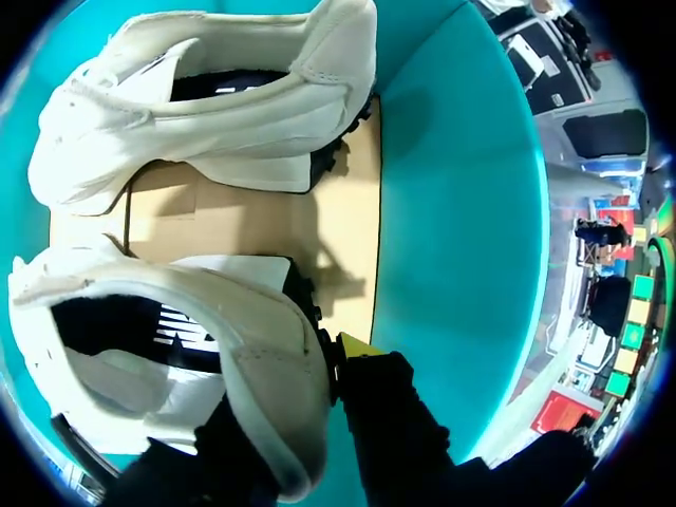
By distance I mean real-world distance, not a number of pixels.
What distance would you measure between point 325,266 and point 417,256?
0.07 m

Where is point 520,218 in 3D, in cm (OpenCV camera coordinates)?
(7.4, -1.3, 6.2)

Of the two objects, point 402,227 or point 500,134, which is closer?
point 500,134

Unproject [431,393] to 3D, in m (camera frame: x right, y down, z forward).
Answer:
(0.059, 0.082, 0.101)

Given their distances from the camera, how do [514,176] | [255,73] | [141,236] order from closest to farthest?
[514,176] < [255,73] < [141,236]

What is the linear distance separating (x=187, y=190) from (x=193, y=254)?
4.8 centimetres

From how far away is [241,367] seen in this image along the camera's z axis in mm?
56

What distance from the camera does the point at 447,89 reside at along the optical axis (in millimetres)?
91

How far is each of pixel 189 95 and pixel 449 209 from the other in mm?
168

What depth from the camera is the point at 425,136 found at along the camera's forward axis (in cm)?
11.8

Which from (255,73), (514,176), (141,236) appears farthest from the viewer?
(141,236)

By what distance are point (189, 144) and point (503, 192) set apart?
0.440 feet

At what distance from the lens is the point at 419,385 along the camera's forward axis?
113 millimetres

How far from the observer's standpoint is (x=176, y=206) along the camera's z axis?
138 millimetres

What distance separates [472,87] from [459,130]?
0.03 meters

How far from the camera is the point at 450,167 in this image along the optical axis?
0.10m

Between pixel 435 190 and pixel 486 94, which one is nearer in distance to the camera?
pixel 486 94

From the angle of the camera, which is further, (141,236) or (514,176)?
(141,236)

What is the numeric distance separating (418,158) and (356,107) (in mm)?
59

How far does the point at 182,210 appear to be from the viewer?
0.14 m

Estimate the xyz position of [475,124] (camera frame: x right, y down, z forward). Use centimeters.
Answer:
(7.1, -6.2, 7.8)

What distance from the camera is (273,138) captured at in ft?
0.29

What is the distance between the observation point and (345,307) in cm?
17.6
